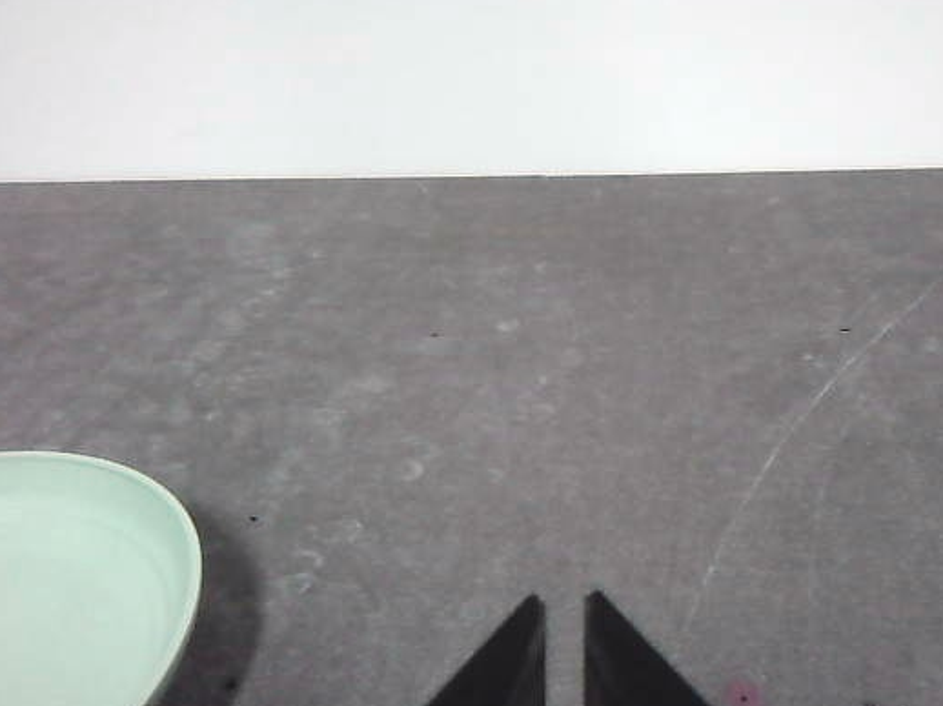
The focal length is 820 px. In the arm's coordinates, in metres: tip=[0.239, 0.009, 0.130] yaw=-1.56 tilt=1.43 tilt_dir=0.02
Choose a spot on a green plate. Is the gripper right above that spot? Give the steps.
Green plate: at (64, 619)
Where the gripper would land: below the picture
Error right in the picture: about -0.180 m
Error up in the picture: about 0.123 m
Picture right, in the arm's axes = (cos(yaw), sin(yaw)) = (cos(-1.56), sin(-1.56)) = (0.011, -1.000)
Picture up, in the arm's axes = (-sin(yaw), cos(yaw)) = (1.000, 0.011)
Move = error right * picture right + error up * picture up = -0.180 * (0.011, -1.000) + 0.123 * (1.000, 0.011) = (0.121, 0.181) m
New position = tip + move = (0.239, 0.009) + (0.121, 0.181) = (0.360, 0.190) m
Distance to move = sqrt(0.121^2 + 0.181^2) = 0.218 m
Lined up (within 0.02 m)? 0.218 >= 0.02, so no
